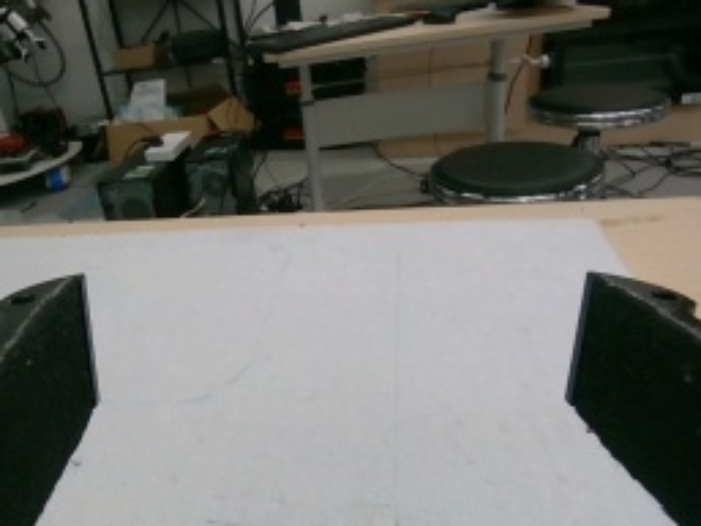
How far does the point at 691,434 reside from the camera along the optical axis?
8.2cm

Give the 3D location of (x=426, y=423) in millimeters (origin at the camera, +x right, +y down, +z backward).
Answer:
(30, 66, -247)

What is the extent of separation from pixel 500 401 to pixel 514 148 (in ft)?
3.735

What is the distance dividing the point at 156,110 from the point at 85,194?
531mm

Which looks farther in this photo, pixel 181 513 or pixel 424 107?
pixel 424 107

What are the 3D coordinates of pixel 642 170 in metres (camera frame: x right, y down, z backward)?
(1.112, -0.356, -2.466)

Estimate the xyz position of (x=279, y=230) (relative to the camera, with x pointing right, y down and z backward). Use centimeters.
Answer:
(-5.4, -2.4, -44.0)

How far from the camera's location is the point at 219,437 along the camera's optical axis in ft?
0.800

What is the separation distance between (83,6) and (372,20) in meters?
1.962

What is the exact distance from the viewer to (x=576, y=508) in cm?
20.8

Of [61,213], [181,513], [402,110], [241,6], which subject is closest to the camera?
[181,513]

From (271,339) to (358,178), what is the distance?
2325 millimetres

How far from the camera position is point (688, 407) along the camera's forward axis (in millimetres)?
82

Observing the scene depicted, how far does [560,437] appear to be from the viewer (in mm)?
238

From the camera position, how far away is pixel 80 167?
123.63 inches

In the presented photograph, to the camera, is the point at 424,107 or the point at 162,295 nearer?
the point at 162,295

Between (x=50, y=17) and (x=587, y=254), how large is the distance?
3.421 meters

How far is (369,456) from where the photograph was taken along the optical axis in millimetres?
232

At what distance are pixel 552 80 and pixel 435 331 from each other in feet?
8.294

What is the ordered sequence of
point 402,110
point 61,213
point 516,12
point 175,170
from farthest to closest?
point 61,213
point 402,110
point 175,170
point 516,12

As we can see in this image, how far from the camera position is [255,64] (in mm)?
2801

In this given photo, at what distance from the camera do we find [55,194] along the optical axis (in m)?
2.756

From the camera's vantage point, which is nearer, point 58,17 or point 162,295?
point 162,295
